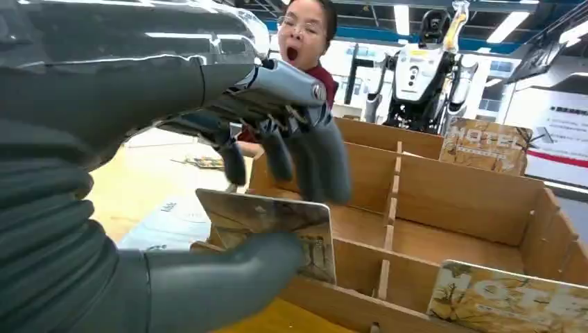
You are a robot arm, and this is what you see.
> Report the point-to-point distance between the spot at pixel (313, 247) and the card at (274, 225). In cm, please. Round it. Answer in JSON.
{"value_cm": 2}
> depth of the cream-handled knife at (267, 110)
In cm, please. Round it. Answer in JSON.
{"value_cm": null}
